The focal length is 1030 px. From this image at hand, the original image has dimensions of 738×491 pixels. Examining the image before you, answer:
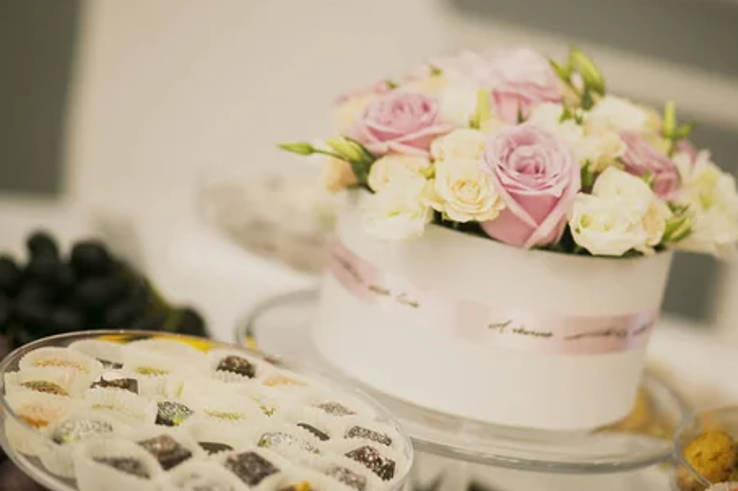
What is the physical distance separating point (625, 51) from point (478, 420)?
171 centimetres

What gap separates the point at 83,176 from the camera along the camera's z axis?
86.9 inches

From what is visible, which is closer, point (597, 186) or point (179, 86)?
point (597, 186)

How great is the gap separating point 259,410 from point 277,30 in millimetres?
1511

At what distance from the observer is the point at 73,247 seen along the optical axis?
1009mm

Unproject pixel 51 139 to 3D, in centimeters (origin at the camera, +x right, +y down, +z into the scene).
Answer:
(-83, -28, 271)

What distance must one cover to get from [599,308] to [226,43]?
4.76 ft

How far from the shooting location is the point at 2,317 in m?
0.95

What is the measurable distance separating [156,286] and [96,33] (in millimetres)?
1081

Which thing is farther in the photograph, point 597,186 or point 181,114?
point 181,114

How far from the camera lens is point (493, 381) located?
2.75 feet

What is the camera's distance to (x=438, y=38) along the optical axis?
2033 mm

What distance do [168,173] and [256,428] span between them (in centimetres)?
154

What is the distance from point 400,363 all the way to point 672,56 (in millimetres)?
1736

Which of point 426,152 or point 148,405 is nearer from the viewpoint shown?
point 148,405

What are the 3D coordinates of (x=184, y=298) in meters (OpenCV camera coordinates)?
(-0.22, 0.06, 1.24)

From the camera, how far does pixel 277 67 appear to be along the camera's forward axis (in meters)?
2.12

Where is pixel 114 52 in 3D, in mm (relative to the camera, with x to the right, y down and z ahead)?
(-523, -396, 2125)

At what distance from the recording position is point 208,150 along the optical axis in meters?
2.14

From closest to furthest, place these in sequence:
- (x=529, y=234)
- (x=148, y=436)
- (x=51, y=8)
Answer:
(x=148, y=436), (x=529, y=234), (x=51, y=8)

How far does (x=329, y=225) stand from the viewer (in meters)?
1.27

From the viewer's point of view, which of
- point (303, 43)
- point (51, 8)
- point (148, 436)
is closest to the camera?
point (148, 436)

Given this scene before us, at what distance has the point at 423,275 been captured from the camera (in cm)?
83
